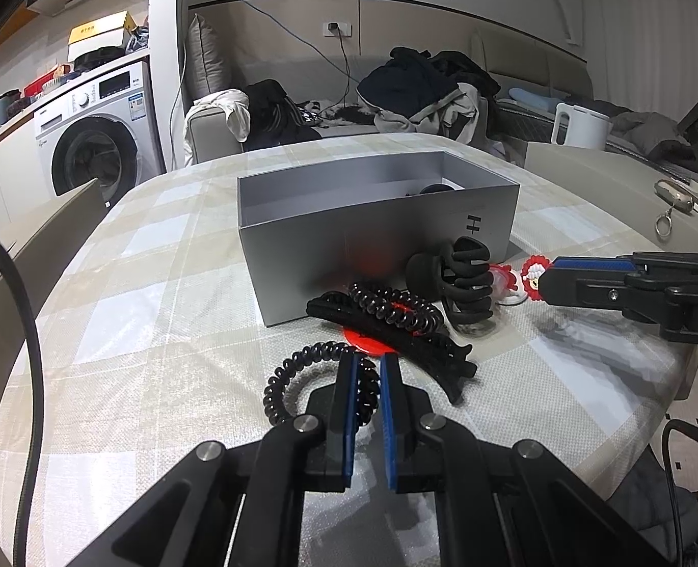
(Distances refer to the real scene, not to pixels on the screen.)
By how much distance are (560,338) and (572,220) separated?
215mm

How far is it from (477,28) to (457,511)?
2606 millimetres

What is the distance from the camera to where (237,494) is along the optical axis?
0.06m

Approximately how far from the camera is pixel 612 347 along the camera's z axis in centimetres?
14.4

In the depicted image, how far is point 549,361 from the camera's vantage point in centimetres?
14.5

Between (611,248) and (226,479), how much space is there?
0.36 metres

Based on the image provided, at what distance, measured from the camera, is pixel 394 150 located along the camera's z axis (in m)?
0.52

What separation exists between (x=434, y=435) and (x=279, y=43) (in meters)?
1.96

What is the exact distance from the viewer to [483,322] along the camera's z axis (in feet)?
0.57

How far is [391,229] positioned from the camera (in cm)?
16.9

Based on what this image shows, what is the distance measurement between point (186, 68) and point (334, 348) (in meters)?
1.46

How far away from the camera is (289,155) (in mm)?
523

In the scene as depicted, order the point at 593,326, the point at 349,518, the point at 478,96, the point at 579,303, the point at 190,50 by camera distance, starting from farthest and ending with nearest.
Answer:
the point at 478,96 > the point at 190,50 > the point at 593,326 > the point at 579,303 > the point at 349,518

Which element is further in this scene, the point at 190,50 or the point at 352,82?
the point at 352,82

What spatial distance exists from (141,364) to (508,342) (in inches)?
8.59

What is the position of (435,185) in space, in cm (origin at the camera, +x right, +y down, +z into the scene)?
(6.7, -7.7, 23.2)

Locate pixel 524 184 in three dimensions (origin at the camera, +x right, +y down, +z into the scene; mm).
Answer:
(250, -144, 383)

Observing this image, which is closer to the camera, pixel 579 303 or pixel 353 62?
pixel 579 303

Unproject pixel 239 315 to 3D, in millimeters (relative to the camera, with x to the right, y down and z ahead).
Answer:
(-70, 20, 189)

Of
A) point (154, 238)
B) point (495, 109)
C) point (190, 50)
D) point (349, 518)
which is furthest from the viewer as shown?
point (495, 109)

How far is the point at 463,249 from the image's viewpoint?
6.31 inches

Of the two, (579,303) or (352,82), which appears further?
(352,82)

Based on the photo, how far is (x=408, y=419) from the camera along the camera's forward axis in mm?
80
